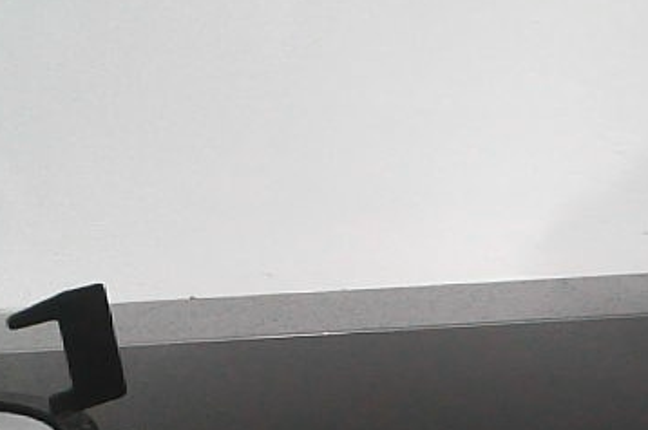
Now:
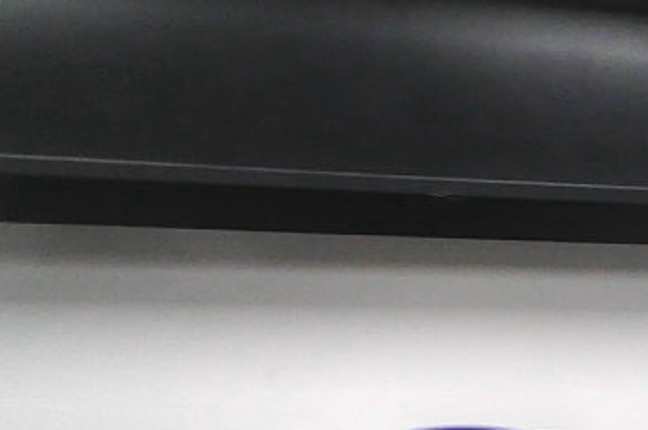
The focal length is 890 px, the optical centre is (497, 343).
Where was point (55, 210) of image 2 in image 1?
out of view
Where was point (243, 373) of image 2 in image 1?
out of view
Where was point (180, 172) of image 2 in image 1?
out of view
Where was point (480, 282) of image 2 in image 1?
out of view
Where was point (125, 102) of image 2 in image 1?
out of view
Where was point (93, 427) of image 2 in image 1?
out of view
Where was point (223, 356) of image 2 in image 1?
out of view
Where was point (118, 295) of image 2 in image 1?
out of view
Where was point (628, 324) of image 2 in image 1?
out of view
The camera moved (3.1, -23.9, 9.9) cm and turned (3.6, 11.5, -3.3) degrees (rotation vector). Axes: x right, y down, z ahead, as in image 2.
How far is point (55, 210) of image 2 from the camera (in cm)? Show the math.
Same point in image 1: out of view, so can't triangulate
Depth: about 29.6 cm
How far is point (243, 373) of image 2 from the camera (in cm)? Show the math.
Same point in image 1: out of view, so can't triangulate
Depth: about 38.8 cm
